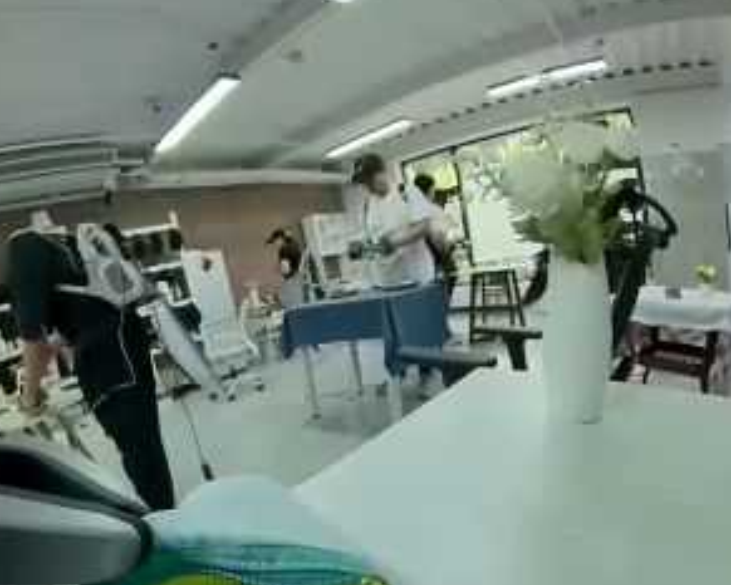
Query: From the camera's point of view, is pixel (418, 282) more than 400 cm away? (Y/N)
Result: N
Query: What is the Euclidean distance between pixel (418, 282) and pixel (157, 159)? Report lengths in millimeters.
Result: 3207
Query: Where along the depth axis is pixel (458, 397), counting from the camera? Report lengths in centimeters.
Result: 55.0
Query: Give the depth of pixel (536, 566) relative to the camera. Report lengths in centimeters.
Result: 21.8
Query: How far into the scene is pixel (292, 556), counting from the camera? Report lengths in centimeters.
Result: 10.4
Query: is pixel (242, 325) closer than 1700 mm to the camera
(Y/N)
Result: N
